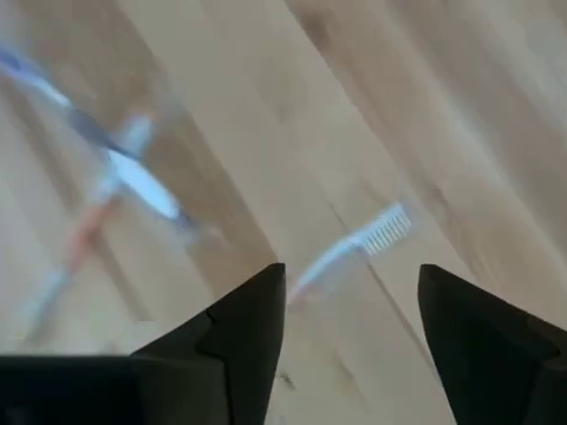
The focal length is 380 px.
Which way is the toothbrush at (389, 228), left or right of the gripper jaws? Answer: right
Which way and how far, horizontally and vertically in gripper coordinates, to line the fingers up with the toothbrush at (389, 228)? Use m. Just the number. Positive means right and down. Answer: (0.029, 0.028)
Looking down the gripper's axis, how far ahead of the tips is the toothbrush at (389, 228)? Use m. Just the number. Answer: 0.104
